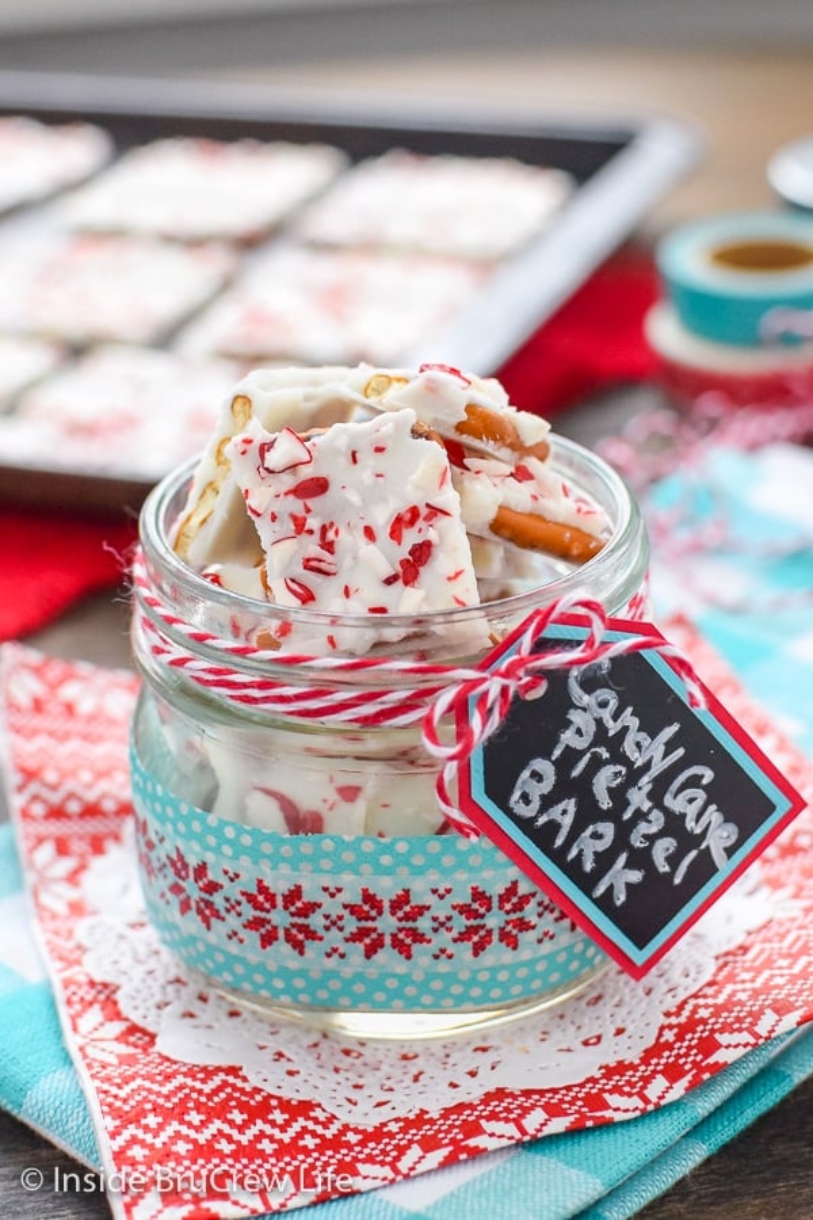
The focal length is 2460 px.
Question: What's the glass jar near x=339, y=803's width? [inches]
Answer: Best guess: 3.4 in.

Question: What depth does the camera see the glass jar near x=339, y=803 at? [inches]
Answer: 14.7 in, roughly.

